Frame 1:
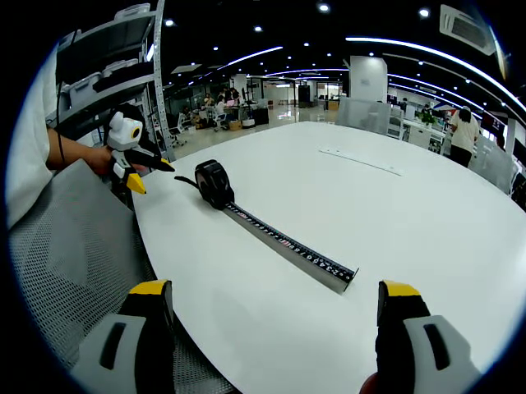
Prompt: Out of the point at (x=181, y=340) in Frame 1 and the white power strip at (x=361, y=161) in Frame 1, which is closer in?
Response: The point at (x=181, y=340) in Frame 1

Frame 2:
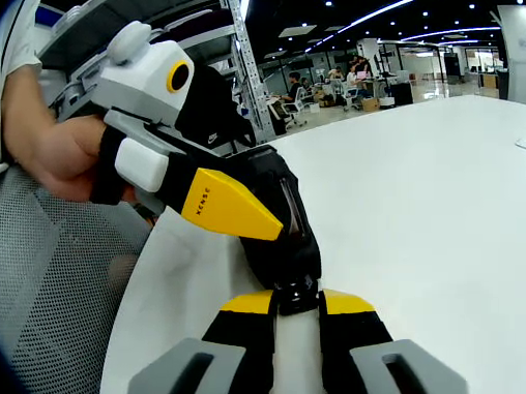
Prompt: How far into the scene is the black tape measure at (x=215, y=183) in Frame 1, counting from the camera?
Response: 30.4 centimeters

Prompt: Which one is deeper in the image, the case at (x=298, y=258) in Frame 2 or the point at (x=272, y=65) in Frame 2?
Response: The point at (x=272, y=65) in Frame 2

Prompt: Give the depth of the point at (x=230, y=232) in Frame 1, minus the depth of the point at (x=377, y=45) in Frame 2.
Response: -386.6 centimeters

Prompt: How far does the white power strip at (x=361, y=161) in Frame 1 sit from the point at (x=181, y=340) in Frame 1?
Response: 60.9 centimeters

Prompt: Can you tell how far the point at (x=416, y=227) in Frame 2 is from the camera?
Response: 14.4 centimeters

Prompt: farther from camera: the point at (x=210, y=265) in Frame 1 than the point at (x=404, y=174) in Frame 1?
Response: No

